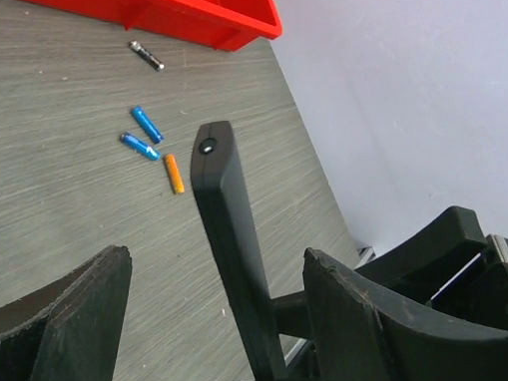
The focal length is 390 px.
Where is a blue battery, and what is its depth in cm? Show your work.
Location: (139, 114)
Edges: (133, 107), (159, 141)
Span in pixels = √((159 - 133)² + (141 - 107)²) = 43 px
Real span ≈ 4.2 cm
Depth = focal length × real span / span in pixels = 390 × 4.2 / 43 = 38.1 cm
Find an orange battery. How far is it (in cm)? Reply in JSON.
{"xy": [170, 161], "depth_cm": 41.3}
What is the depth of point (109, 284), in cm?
12.0
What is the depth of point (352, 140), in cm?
67.6
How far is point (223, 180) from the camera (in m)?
0.110
